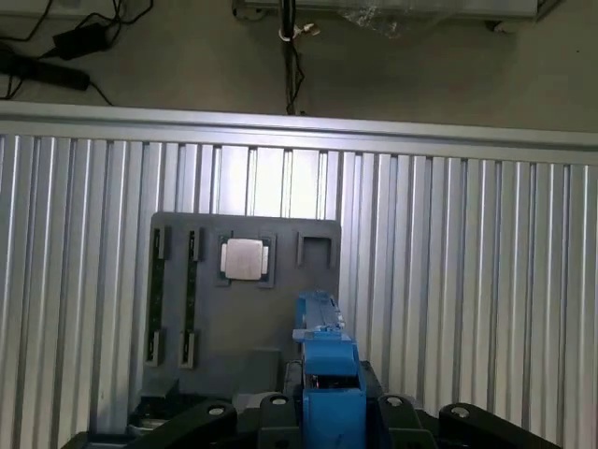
| point x=95, y=187 depth | 40.2 cm. |
| depth to point x=405, y=130 | 41.3 cm. |
| closer one (point x=454, y=42, point x=406, y=278) | Point x=406, y=278. |
| real distance point x=587, y=254 to point x=405, y=130 | 25.2 cm. |
| point x=269, y=46 depth | 126.7 cm. |
